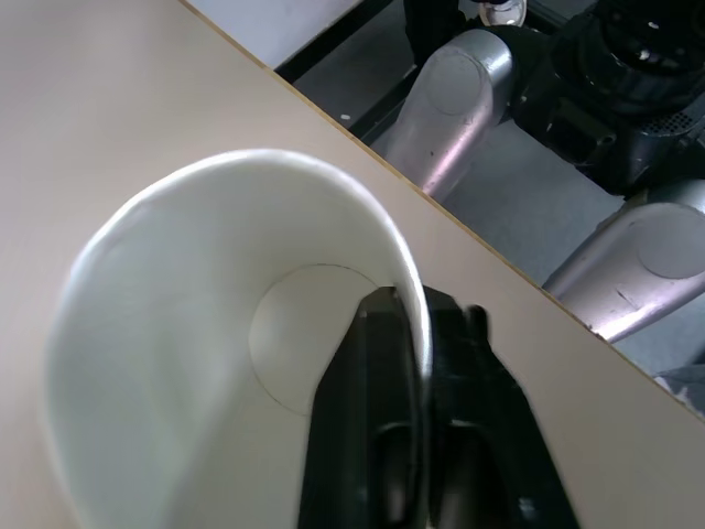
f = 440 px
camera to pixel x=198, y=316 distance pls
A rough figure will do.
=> It's roughly 12 cm from the lens.
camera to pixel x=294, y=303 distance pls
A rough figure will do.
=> It's roughly 14 cm from the lens.
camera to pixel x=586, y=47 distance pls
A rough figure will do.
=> It's roughly 30 cm from the lens.
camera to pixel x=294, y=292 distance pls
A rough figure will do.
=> It's roughly 14 cm from the lens.
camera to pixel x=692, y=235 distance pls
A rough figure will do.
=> It's roughly 31 cm from the lens.
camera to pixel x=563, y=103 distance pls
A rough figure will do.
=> It's roughly 33 cm from the lens.
